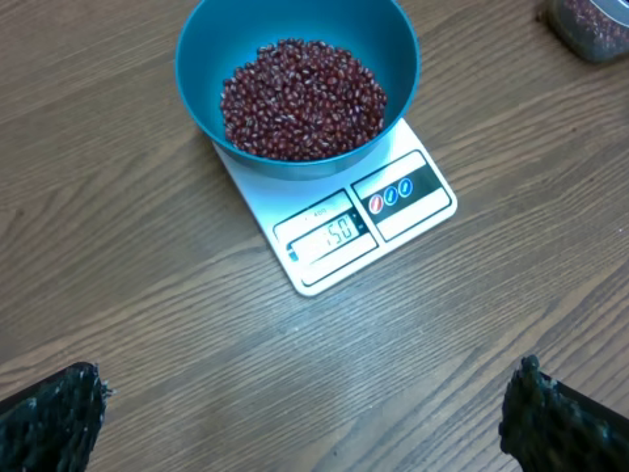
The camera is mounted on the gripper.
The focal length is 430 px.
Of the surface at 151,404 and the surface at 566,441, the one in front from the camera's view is the surface at 566,441.
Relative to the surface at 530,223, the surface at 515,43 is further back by 6 centimetres.
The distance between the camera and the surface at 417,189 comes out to 35 centimetres.
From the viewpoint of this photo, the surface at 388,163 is 36 centimetres away.
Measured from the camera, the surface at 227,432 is 31 centimetres away.
